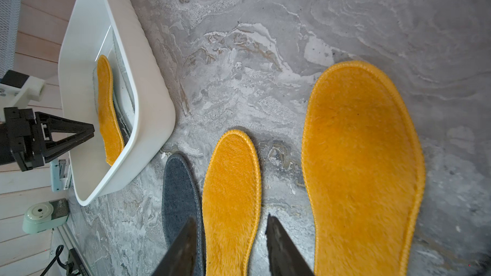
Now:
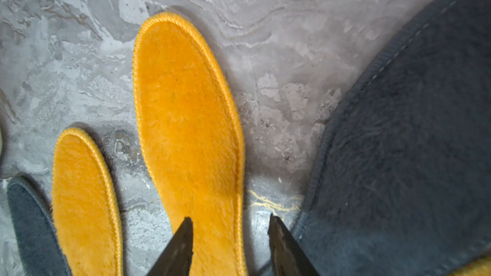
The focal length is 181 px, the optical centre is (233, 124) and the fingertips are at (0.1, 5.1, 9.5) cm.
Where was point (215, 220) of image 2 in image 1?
[377, 243]
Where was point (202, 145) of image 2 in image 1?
[375, 173]
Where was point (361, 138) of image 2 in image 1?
out of view
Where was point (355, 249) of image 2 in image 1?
out of view
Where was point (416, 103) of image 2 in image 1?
out of view
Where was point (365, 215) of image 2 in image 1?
out of view
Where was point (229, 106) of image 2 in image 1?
[414, 147]
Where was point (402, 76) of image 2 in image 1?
out of view
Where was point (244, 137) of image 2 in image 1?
[426, 178]
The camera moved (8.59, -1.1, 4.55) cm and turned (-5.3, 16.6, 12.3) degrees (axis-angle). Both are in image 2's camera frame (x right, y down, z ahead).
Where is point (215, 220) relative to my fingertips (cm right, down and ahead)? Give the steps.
Match in image 1: (377, 243)
Lens distortion: small
Without the rotation = (377, 243) rotated by (5.3, -16.6, -12.3) degrees = (317, 182)
Parallax in x = 317 - 215 = 102 px
Pixels from centre = 317 - 233 = 84 px
Depth = (focal length * move right - pixels from centre * move ahead) / parallax = (181 * 8.59 - 84 * 4.55) / 102 = (1554.79 - 382.2) / 102 = 1172.59 / 102 = 11.5 cm
Right of the camera ~ -1.1 cm
Down from the camera ~ 5.7 cm
Offset = (right, down, depth) - fingertips = (-1.1, 5.7, 11.5) - (0.1, 5.1, 9.5) = (-1.2, 0.6, 2.0) cm
Would the fingertips close on that exact spot? maybe
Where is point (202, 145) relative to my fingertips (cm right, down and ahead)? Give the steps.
Match in image 1: (375, 173)
Lens distortion: small
Without the rotation = (375, 173) rotated by (5.3, -16.6, -12.3) degrees = (307, 128)
Parallax in x = 307 - 202 = 105 px
Pixels from centre = 307 - 233 = 74 px
Depth = (focal length * move right - pixels from centre * move ahead) / parallax = (181 * 8.59 - 74 * 4.55) / 105 = (1554.79 - 336.7) / 105 = 1218.09 / 105 = 11.6 cm
Right of the camera = (x - centre x) * depth / focal length = (202 - 233) * 11.6 / 181 = -2.0 cm
Down from the camera = (y - centre y) * depth / focal length = (145 - 124) * 11.6 / 181 = 1.3 cm
Offset = (right, down, depth) - fingertips = (-2.0, 1.3, 11.6) - (0.1, 5.1, 9.5) = (-2.1, -3.8, 2.1) cm
Would the fingertips close on that exact spot? no
